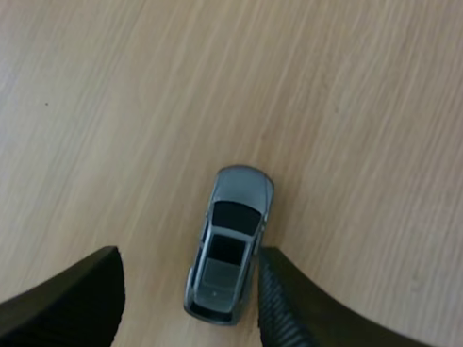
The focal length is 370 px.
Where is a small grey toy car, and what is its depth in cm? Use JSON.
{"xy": [229, 243], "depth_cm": 14.7}
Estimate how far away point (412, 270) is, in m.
0.158
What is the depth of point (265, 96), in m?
0.177
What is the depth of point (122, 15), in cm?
19.2
